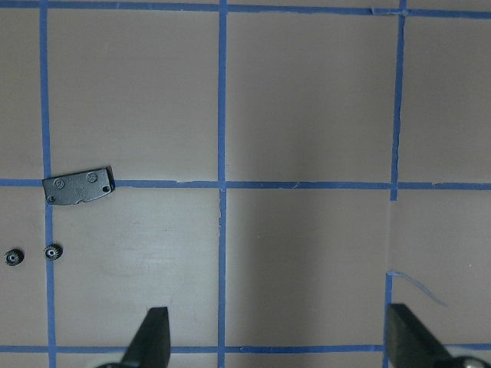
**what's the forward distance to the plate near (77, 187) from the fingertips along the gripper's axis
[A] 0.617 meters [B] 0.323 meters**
[B] 0.323 meters

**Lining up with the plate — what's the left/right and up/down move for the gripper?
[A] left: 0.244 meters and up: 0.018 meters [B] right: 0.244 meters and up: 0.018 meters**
[A] left: 0.244 meters and up: 0.018 meters

